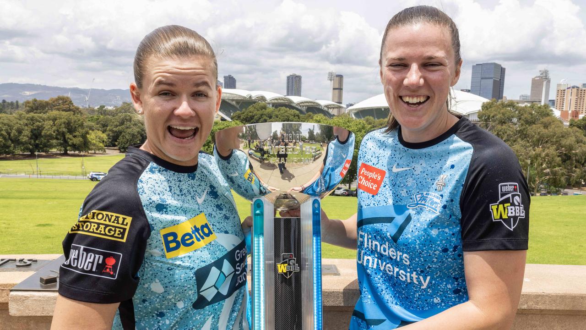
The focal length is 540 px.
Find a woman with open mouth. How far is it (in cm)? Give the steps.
Pixel: (159, 211)
Edge pixels: (140, 328), (190, 30)
Size in pixels = √((190 − 140)² + (328 − 30)²) = 302 px
True size ≈ 51.4 cm
Depth = focal length × true size / size in pixels = 540 × 51.4 / 302 = 91.9 cm
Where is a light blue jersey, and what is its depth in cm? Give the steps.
Pixel: (431, 219)
Edge pixels: (357, 329), (485, 131)
Size in pixels = √((485 − 357)² + (329 − 131)²) = 236 px
True size ≈ 41.7 cm
Depth = focal length × true size / size in pixels = 540 × 41.7 / 236 = 95.4 cm
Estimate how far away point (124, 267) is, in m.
0.828
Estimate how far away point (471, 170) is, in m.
0.902
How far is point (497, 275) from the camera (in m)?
0.856
